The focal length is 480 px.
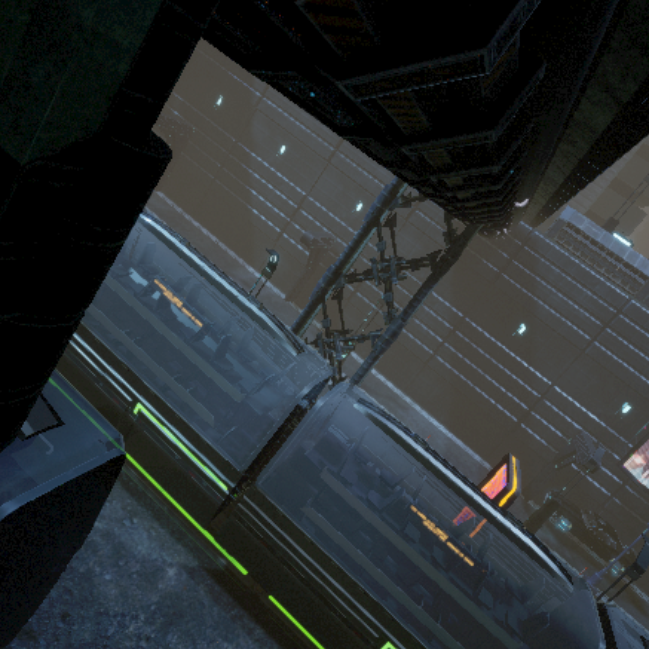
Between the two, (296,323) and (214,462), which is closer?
(214,462)

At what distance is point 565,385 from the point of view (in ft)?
82.8

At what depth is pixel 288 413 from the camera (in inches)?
459

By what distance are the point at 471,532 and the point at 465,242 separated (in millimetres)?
8670

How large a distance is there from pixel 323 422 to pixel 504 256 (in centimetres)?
1548

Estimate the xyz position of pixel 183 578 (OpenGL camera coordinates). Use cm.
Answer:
(-353, -640, -1287)

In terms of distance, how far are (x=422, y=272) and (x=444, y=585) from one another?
1885cm

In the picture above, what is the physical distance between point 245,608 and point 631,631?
61.6ft

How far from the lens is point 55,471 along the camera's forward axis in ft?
43.6

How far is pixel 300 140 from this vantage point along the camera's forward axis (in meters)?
28.5

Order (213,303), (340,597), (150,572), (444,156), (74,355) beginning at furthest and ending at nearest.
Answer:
(213,303)
(74,355)
(150,572)
(340,597)
(444,156)

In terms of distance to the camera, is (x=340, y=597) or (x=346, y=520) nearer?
(x=340, y=597)

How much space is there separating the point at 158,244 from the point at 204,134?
974 centimetres

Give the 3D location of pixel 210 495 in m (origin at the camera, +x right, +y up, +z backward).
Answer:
(-2.83, -4.25, -12.53)

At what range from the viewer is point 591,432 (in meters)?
24.9

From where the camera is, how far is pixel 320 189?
28704 millimetres

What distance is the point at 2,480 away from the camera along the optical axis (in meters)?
7.59

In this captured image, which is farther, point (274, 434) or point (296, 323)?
point (296, 323)

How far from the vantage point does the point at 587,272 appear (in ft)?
78.1

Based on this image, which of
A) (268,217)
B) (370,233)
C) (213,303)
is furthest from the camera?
(268,217)

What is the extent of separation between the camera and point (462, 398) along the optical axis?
27.4m

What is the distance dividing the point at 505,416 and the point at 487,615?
678 inches

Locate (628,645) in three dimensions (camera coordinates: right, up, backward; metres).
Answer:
(12.98, -13.58, -20.14)
